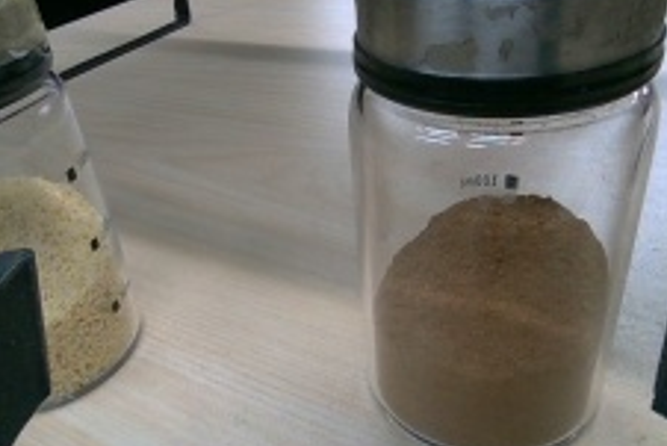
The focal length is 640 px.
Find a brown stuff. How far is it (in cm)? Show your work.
Pixel: (491, 296)
Edge pixels: (376, 324), (603, 324)
Size in pixels = 603 − 376 = 227 px
Real size ≈ 4.8 cm
Distance from the camera = focal length × real size / size in pixels = 640 × 4.8 / 227 = 13.5 cm
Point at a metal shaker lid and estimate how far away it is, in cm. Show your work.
Pixel: (512, 10)
Edge pixels: (358, 17), (662, 17)
Size in pixels = 662 − 358 = 304 px
Real size ≈ 4.9 cm
Distance from the camera = focal length × real size / size in pixels = 640 × 4.9 / 304 = 10.3 cm
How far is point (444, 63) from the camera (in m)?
0.104
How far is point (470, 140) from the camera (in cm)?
10.9
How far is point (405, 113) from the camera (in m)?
0.115
